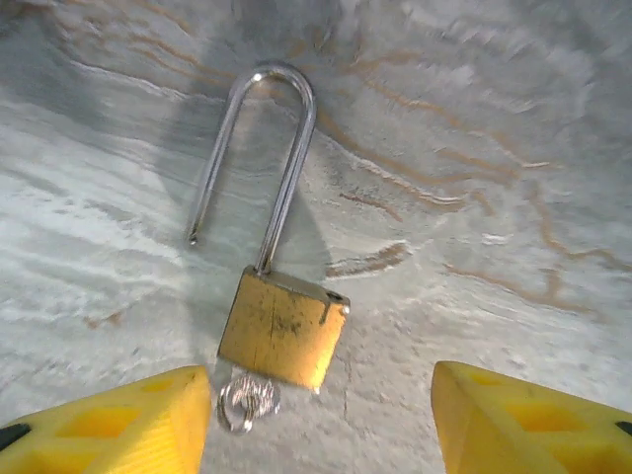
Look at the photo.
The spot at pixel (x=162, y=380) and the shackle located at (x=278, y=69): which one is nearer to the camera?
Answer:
spot at pixel (x=162, y=380)
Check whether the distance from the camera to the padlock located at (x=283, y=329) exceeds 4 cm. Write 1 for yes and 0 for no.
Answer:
1
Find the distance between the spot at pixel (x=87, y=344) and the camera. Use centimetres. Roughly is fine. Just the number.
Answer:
12
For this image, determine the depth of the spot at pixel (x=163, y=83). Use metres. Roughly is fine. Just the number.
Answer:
0.10
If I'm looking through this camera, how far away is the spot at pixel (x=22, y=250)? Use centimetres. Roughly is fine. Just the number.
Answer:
11
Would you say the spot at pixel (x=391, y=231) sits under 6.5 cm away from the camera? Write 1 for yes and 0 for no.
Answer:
0
